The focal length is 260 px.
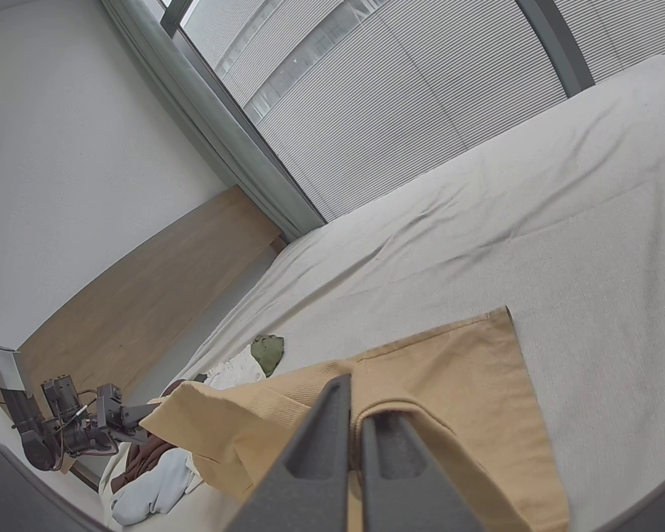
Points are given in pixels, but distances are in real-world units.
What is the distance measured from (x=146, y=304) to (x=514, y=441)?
3.837 feet

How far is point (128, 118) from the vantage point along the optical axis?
1.06 meters

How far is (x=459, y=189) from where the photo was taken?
608 millimetres

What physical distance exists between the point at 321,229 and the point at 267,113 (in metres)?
0.69

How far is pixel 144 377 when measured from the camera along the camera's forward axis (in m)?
0.84

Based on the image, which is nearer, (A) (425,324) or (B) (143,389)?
(A) (425,324)

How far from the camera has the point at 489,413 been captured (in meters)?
0.19

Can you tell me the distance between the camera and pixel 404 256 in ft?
1.72

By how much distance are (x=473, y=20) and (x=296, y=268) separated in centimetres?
119.2

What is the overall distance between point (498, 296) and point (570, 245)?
115mm

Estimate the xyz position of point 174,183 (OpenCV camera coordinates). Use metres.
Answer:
(-0.836, -0.417, 1.216)

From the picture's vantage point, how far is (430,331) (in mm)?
311

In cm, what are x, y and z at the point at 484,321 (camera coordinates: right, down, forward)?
(16.9, 6.5, 26.2)

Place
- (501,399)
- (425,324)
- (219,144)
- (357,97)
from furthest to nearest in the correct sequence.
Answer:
(219,144)
(357,97)
(425,324)
(501,399)

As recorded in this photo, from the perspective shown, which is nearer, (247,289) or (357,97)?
(357,97)

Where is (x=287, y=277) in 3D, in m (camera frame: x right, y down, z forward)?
(-0.169, 0.042, 0.979)

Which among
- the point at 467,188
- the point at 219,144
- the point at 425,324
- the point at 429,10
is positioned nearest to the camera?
the point at 425,324

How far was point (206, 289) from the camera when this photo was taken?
111.5 cm

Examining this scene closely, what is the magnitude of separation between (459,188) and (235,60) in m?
1.34

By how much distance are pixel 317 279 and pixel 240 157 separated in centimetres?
87.8

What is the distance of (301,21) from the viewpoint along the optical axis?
2.822 feet

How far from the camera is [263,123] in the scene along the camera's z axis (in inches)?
50.09

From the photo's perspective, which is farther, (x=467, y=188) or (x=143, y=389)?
(x=143, y=389)
